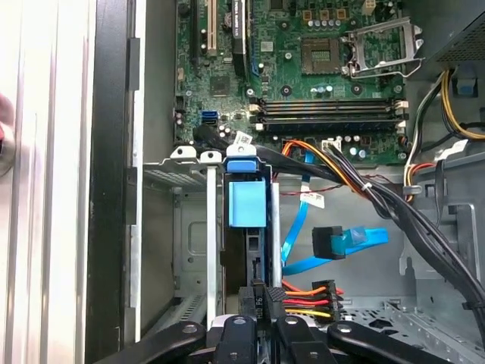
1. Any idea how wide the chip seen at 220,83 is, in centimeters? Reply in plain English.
2.1 cm
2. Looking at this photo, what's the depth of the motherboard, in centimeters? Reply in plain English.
It's about 32.5 cm away.
